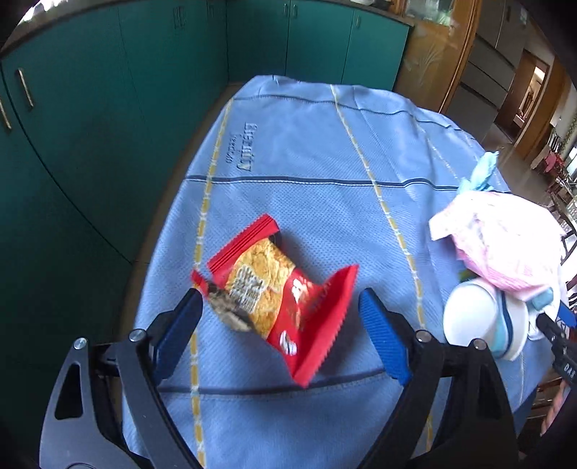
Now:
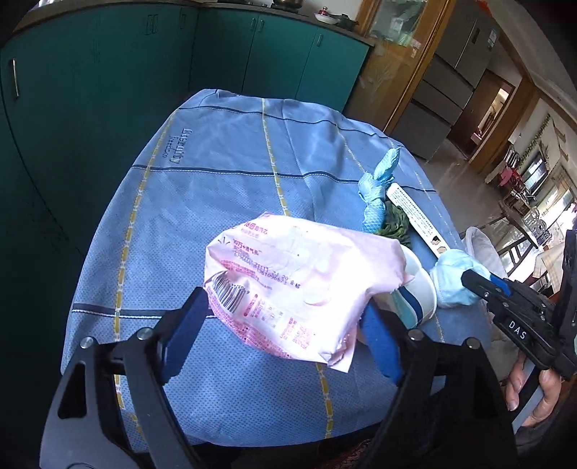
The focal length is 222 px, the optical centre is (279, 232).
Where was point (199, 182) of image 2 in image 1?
[284, 197]
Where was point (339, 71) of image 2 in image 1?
[383, 54]
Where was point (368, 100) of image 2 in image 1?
[416, 83]
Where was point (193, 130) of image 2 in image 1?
[258, 125]
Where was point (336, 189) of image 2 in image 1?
[436, 199]
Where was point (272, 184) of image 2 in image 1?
[373, 197]
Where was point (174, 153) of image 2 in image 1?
[240, 156]
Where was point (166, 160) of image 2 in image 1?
[232, 167]
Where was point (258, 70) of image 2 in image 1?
[299, 56]
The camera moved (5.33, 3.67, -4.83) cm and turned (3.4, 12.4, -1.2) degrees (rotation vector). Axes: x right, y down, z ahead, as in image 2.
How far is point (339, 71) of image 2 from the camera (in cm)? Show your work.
Match in image 1: (383, 54)
Lens distortion: too large to triangulate
Estimated depth ≈ 132.2 cm
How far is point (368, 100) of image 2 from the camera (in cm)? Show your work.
Match in image 1: (416, 83)
Lens distortion: too large to triangulate
Estimated depth ≈ 127.2 cm
